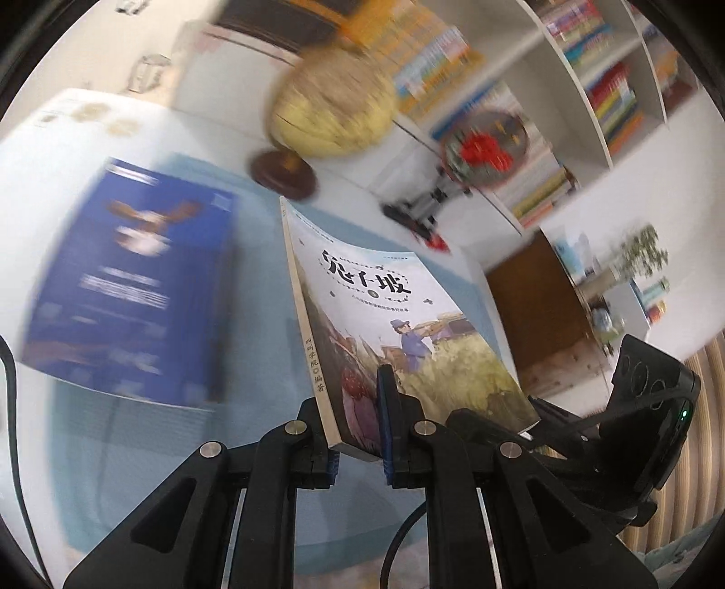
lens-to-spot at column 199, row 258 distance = 0.21 metres
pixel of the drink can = no drink can visible
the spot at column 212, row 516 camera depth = 0.05 metres
